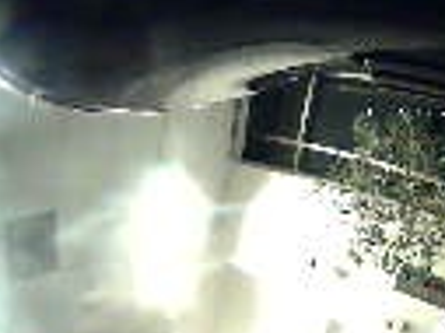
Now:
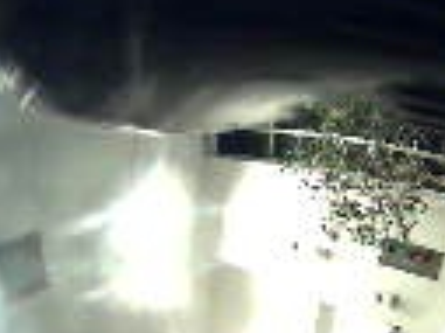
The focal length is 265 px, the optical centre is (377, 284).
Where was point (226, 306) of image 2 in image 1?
[232, 311]
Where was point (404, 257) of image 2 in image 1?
[419, 285]
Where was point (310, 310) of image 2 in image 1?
[317, 326]
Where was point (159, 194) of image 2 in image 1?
[178, 192]
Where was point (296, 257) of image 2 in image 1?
[311, 273]
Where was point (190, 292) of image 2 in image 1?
[198, 292]
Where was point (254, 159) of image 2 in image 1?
[279, 169]
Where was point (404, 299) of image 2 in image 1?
[413, 325]
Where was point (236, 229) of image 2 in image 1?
[252, 236]
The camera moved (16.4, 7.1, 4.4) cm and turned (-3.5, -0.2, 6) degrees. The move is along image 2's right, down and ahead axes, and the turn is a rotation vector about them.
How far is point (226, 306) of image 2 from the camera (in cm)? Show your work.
Match in image 1: (232, 311)
Lens distortion: too large to triangulate
Depth by eye ~ 392.0 cm
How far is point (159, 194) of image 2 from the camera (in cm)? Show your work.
Match in image 1: (178, 192)
Lens distortion: too large to triangulate
Depth by eye ~ 279.1 cm
